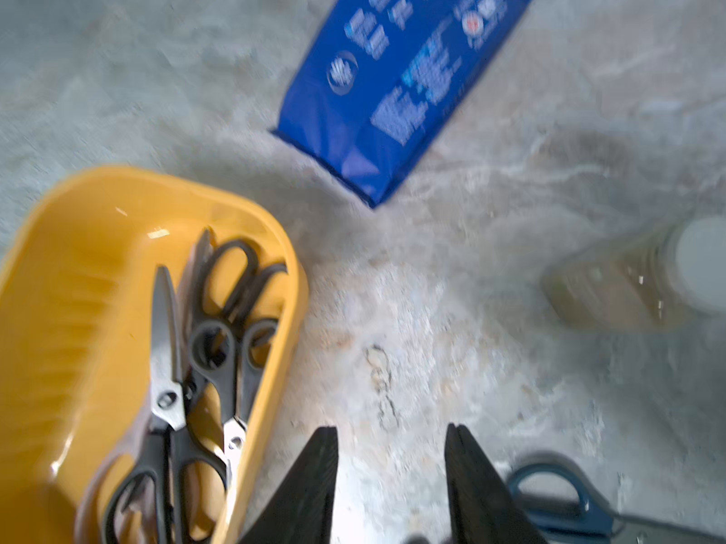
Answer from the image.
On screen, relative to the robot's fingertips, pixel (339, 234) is higher.
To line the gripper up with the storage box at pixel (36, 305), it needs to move 0.21 m to the left.
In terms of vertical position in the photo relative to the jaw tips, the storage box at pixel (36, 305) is further up.
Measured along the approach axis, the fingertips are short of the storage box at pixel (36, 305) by 0.09 m.
